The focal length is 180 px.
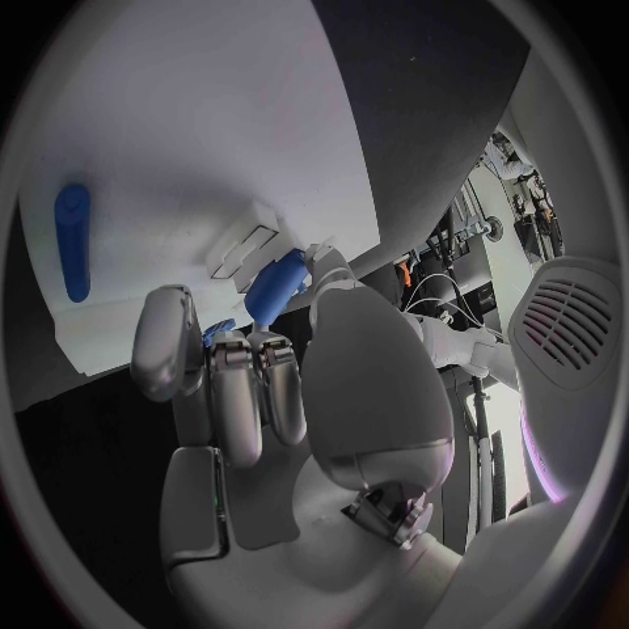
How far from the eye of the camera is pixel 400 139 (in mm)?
90

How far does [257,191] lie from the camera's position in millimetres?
87

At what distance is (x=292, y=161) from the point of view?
79 mm

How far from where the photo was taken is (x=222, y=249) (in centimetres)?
10.8

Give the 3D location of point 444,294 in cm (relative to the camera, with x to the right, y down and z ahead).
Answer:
(119.8, -14.2, 130.5)

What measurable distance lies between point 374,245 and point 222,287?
0.263 meters

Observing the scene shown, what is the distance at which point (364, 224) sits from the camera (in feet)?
0.653

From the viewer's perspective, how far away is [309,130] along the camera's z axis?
0.065 meters

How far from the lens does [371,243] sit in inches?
11.33

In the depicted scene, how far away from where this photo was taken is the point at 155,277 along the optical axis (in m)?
0.095

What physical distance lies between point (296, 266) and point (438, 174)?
19.0 cm

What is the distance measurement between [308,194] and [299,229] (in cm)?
3.9

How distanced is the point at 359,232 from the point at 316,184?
0.130m

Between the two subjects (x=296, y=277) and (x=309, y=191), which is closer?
(x=309, y=191)

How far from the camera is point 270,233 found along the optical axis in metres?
0.106

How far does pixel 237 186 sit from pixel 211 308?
0.545 feet

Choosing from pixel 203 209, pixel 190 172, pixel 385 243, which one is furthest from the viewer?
pixel 385 243

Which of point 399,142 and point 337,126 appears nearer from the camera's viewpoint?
point 337,126

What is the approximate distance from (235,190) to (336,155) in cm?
5.9

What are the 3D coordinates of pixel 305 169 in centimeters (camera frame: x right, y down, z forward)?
(-0.3, -6.6, 8.8)

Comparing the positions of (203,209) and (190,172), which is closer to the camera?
(190,172)

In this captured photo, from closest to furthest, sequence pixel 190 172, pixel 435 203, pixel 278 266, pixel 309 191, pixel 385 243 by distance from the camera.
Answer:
pixel 190 172 → pixel 309 191 → pixel 278 266 → pixel 435 203 → pixel 385 243

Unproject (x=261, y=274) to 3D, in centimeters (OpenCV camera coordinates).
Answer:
(-3.9, -2.5, 13.7)
